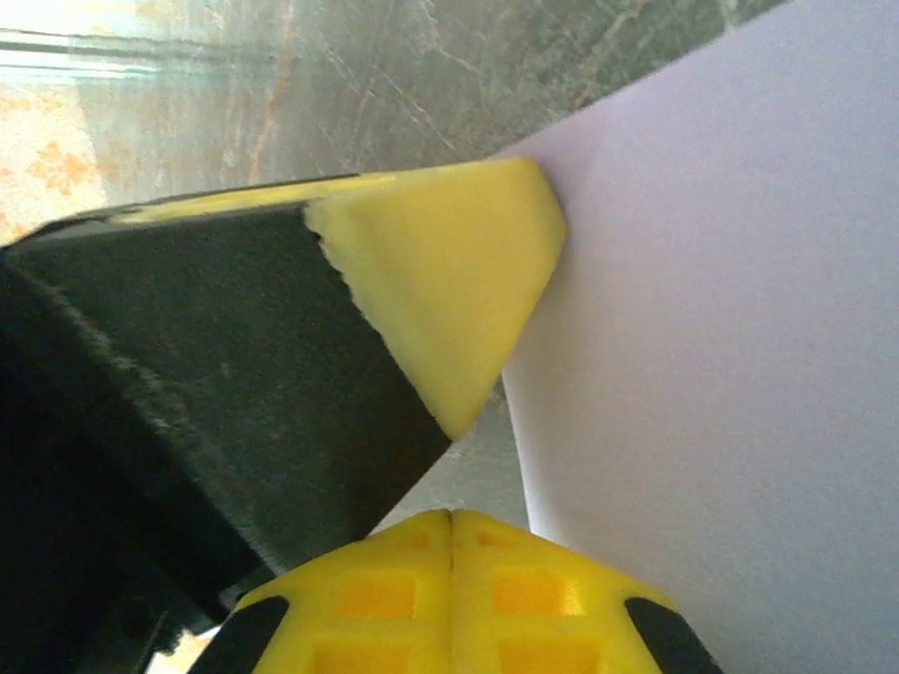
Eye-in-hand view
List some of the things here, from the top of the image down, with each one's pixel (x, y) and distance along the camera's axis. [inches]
black and yellow block: [297, 358]; 2.5 in
white paper sheet: [703, 388]; 3.0 in

